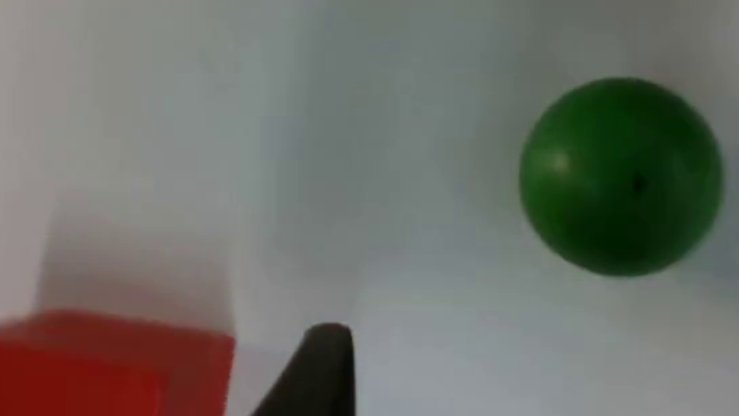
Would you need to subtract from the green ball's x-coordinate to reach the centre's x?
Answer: yes
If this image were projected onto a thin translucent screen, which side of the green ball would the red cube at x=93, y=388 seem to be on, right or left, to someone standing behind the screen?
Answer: right
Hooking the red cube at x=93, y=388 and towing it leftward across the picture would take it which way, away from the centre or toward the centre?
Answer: away from the centre
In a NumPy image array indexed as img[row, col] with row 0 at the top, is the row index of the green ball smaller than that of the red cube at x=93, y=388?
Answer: yes
